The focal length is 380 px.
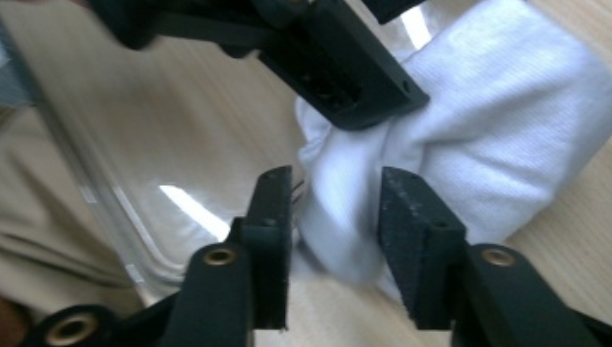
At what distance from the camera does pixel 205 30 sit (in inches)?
2.80

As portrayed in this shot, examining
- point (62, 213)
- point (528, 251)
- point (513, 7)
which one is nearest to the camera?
point (513, 7)

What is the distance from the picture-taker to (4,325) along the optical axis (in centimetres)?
18.6

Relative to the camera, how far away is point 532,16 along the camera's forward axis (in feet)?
0.275

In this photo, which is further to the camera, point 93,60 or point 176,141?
point 93,60

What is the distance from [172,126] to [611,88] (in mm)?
161

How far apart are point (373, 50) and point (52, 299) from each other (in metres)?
0.196

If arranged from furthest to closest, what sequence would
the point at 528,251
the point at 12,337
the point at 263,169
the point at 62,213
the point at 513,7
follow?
the point at 62,213 → the point at 12,337 → the point at 263,169 → the point at 528,251 → the point at 513,7

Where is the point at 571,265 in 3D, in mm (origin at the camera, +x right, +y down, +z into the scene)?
(92, 32, 129)

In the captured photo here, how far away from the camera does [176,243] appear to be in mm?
160

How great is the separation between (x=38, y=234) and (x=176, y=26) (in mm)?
190

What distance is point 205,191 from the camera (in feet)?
0.536

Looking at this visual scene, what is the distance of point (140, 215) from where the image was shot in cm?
16.7

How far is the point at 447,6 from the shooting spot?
6.34 inches

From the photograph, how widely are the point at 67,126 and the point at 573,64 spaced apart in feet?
0.687

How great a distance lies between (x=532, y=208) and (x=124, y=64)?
190mm

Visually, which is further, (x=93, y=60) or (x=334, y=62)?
(x=93, y=60)

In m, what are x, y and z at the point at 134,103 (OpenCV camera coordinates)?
(-0.084, -0.034, 0.183)

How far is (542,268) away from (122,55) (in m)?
0.211

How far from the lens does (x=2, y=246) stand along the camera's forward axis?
19.4 centimetres

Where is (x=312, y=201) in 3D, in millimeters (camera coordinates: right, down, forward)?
(1, 7, 98)

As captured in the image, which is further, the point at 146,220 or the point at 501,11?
the point at 146,220

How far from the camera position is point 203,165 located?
0.547 ft
